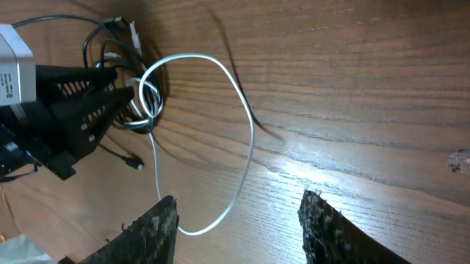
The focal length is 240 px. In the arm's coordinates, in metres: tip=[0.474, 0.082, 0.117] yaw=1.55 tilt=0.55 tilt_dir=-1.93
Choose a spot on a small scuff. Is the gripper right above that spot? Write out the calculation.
Small scuff: at (459, 158)
Where the gripper would land: (308, 139)
Offset right in the picture ≈ 0.095 m
Offset up in the picture ≈ 0.002 m
Picture right, in the arm's axes = (cos(yaw), sin(yaw)) = (cos(1.55), sin(1.55)) = (0.021, 1.000)
Picture up, in the arm's axes = (-sin(yaw), cos(yaw)) = (-1.000, 0.021)
Move = offset right * picture right + offset up * picture up = 0.095 * (0.021, 1.000) + 0.002 * (-1.000, 0.021) = (0.000, 0.095) m
New position = tip + move = (0.474, 0.082) + (0.000, 0.095) = (0.474, 0.177) m
Distance to move = sqrt(0.000^2 + 0.095^2) = 0.095 m
Lined up (within 0.02 m)? 0.095 >= 0.02, so no
